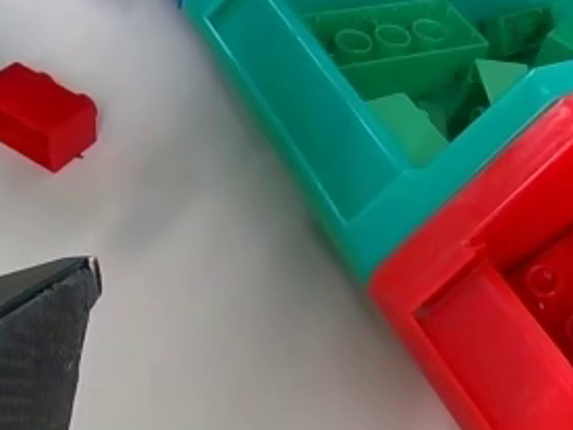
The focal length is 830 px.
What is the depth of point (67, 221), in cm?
24.1
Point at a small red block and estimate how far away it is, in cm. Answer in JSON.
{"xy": [25, 111], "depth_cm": 24.0}
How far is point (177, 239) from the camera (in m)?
0.242
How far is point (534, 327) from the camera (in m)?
0.182
